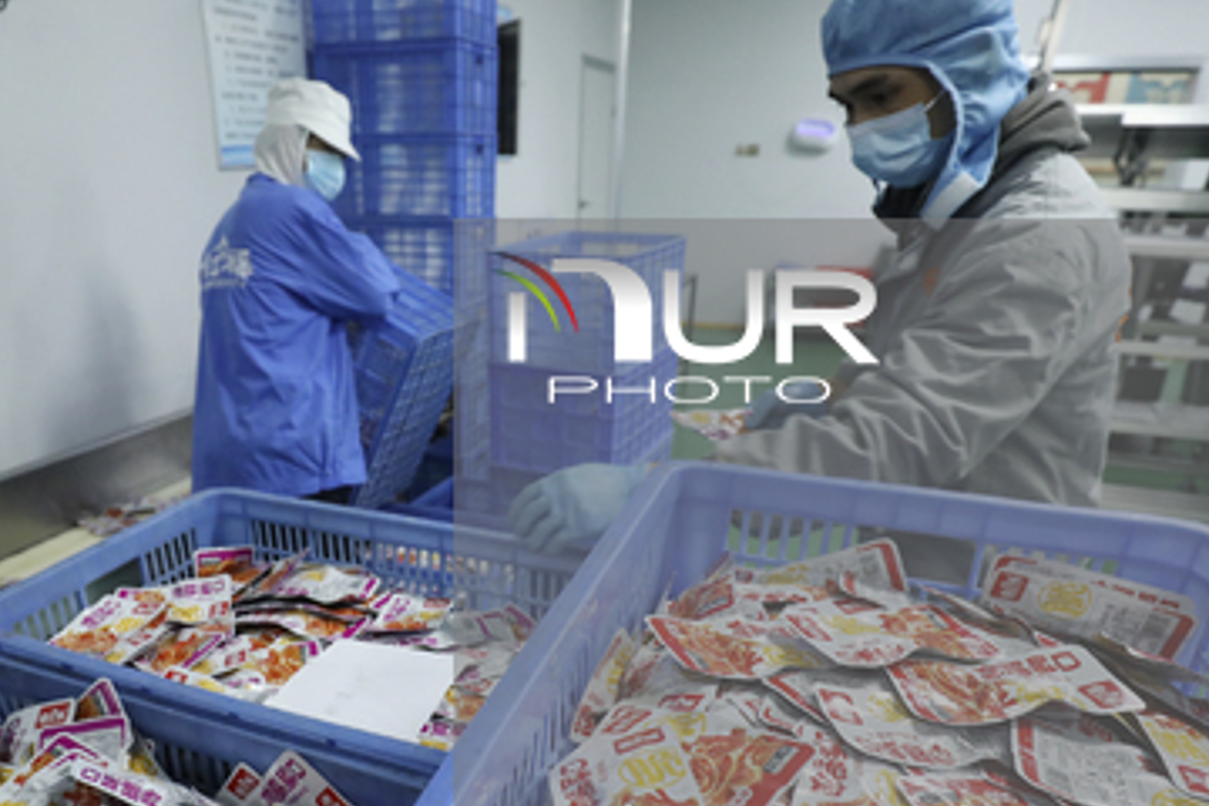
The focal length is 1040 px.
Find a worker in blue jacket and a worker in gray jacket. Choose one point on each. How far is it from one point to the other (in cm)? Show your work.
Worker in blue jacket: at (287, 314), depth ≈ 237.6 cm
Worker in gray jacket: at (955, 266), depth ≈ 114.7 cm
Offset in the image plane ≈ 97.6 cm
Depth offset = 237.6 - 114.7 = 122.9 cm
Straight-line distance = √(offset in the image plane² + depth offset²) = √(97.6² + 122.9²) = 156.9 cm
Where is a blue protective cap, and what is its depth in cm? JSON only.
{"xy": [938, 38], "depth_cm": 129.3}
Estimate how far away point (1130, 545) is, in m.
1.083
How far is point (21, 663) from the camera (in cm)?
132.3
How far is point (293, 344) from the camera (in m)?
2.411
